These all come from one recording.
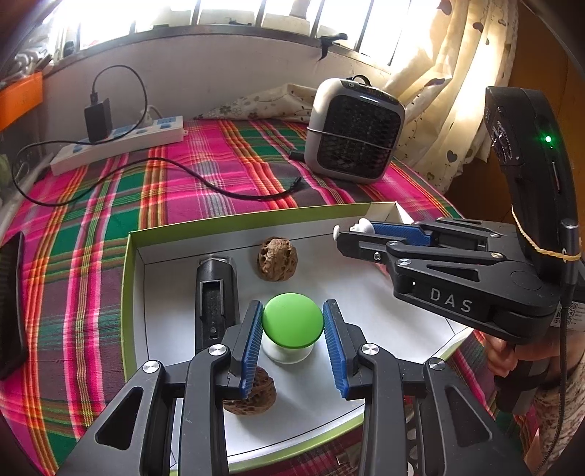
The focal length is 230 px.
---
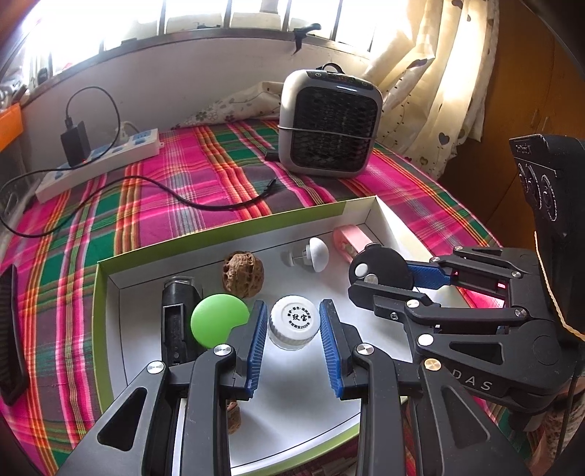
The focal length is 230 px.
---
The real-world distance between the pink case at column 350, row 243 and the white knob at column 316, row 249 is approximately 3.1 centimetres.
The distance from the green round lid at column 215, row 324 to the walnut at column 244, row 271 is 4.1 centimetres.
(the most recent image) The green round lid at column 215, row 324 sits 10.7 centimetres from the camera.
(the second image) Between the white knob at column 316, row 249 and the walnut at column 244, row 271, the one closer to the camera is the walnut.
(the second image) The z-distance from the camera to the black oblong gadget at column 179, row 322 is 11.3 centimetres.
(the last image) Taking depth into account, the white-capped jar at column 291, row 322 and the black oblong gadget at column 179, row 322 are 6.4 centimetres apart.
